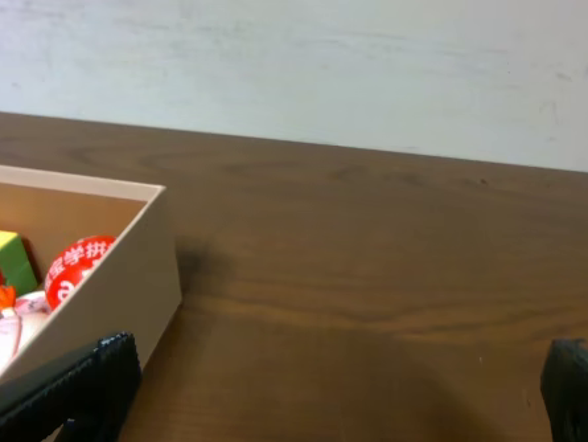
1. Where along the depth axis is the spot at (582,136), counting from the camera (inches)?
About 21.5 in
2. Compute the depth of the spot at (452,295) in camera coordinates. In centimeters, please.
About 36.1 cm
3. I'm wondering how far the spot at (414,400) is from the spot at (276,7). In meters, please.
About 0.461 m
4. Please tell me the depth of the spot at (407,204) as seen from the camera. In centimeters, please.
About 48.8 cm
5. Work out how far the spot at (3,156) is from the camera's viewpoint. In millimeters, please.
About 571 mm
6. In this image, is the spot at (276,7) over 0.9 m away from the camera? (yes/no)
No
